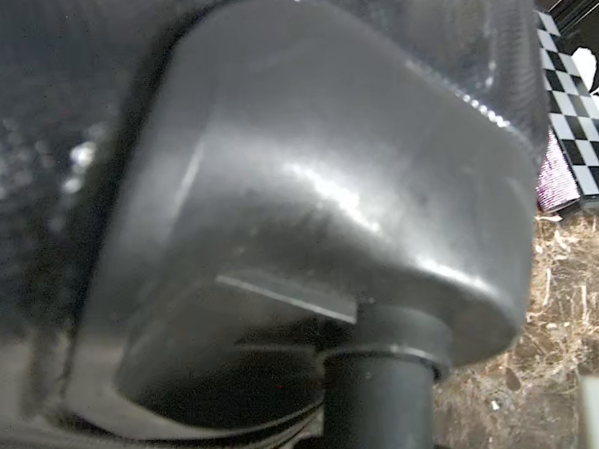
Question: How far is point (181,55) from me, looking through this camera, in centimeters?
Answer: about 5 cm

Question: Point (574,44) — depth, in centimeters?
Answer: about 63 cm

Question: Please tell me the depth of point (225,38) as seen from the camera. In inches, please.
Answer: about 2 in

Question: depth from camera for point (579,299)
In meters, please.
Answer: about 0.42 m

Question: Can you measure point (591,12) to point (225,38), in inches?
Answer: about 29 in

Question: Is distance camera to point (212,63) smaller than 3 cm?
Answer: no

